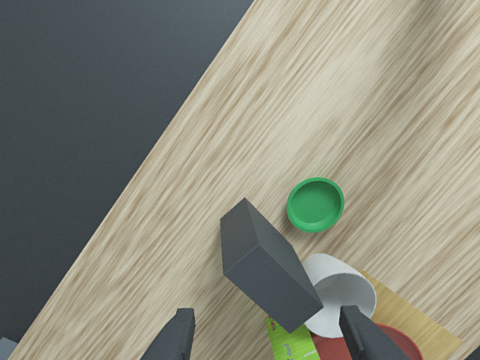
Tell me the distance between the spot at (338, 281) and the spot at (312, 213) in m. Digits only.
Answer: 0.11
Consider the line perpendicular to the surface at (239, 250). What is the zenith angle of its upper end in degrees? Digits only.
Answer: 90
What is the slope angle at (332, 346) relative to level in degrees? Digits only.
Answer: 0
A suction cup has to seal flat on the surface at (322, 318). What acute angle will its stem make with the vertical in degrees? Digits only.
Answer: 77
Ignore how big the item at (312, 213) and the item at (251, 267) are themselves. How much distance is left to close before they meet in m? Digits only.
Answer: 0.02
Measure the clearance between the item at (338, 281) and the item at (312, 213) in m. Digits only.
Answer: 0.03
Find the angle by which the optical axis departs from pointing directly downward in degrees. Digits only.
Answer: 17
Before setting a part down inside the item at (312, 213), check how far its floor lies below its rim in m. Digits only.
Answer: 0.01
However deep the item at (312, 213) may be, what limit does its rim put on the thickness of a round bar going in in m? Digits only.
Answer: 0.07
